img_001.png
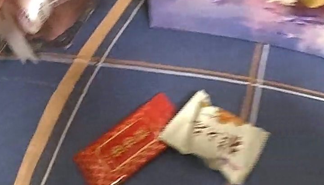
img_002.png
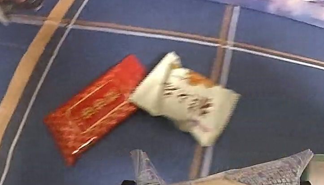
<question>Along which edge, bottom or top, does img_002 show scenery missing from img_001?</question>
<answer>bottom</answer>
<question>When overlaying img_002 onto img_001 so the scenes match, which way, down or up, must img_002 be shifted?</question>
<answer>down</answer>
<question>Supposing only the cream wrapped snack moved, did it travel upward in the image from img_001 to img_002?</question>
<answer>yes</answer>
